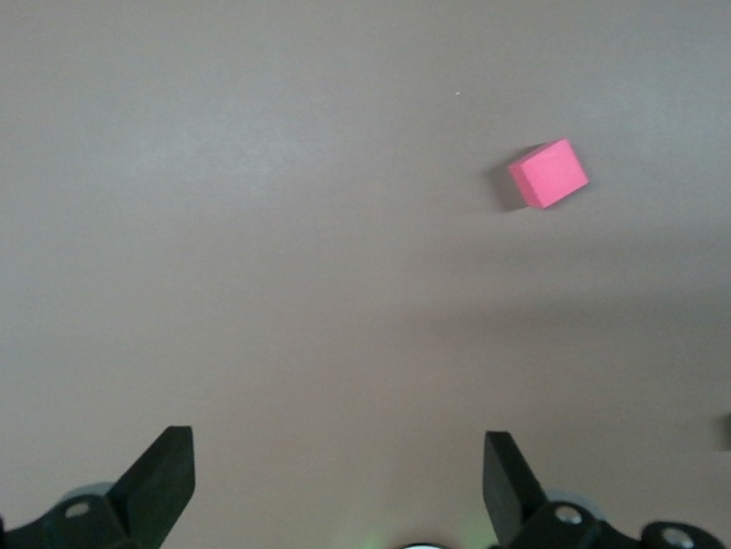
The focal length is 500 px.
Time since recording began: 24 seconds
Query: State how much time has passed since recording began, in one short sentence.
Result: 24 seconds have passed since recording began.
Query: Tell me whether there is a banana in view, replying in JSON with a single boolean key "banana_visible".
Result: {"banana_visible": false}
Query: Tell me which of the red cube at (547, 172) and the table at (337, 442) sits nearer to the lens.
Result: The red cube
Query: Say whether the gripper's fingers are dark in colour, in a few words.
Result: Yes, they are black.
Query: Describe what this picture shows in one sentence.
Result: A small pink cube rests on a plain greyish surface, with two black gripper fingers reaching in from the bottom of the view.
